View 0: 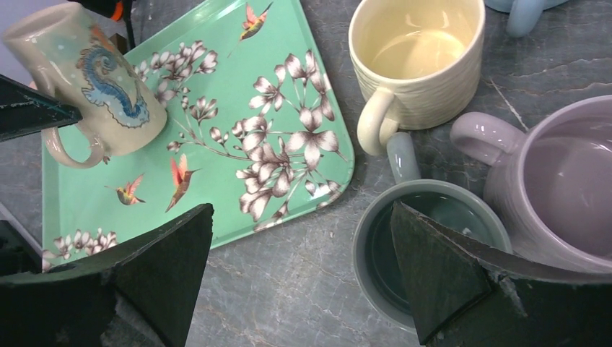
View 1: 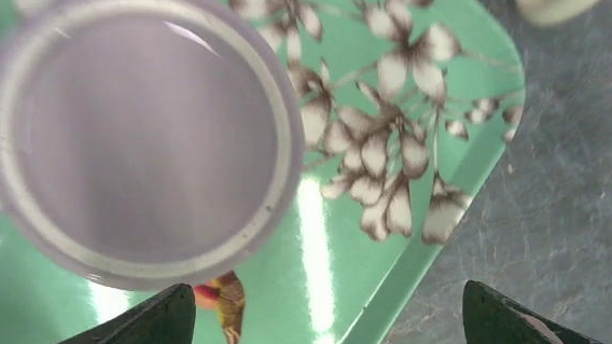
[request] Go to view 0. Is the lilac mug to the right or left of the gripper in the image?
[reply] Right.
